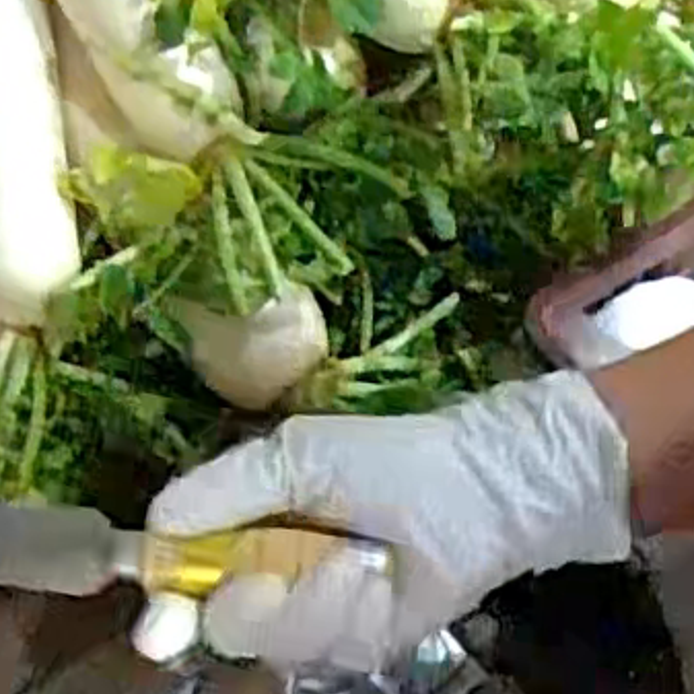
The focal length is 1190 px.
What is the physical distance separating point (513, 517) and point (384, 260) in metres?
0.26

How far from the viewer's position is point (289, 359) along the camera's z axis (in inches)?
23.87

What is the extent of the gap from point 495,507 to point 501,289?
0.26m

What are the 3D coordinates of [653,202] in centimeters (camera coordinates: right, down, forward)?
(15.8, -7.4, 60.8)

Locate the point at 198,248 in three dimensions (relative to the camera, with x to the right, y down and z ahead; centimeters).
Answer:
(-7.3, -4.9, 58.8)

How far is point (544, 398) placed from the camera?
42.2 centimetres

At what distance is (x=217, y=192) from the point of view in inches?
22.98

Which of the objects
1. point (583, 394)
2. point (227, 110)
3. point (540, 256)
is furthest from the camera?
point (540, 256)

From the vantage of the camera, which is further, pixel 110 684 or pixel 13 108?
pixel 110 684

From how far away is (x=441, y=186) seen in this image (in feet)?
1.92

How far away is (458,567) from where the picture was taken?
16.53 inches

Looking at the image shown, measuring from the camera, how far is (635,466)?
1.356ft

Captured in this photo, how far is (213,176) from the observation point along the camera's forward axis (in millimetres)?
583

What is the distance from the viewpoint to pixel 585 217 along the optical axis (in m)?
0.64

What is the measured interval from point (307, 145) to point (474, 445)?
218 millimetres

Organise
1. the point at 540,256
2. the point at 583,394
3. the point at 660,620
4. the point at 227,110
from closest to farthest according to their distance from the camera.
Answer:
the point at 583,394 → the point at 660,620 → the point at 227,110 → the point at 540,256

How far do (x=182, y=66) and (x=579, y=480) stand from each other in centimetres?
28.1

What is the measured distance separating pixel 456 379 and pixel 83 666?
0.27 meters

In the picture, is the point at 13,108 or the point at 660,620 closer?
the point at 660,620

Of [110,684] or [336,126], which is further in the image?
[110,684]

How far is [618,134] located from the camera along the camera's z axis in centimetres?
58.6

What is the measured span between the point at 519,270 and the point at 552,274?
1.8 centimetres

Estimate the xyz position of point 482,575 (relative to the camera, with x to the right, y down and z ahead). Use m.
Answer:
(0.048, 0.080, 0.421)
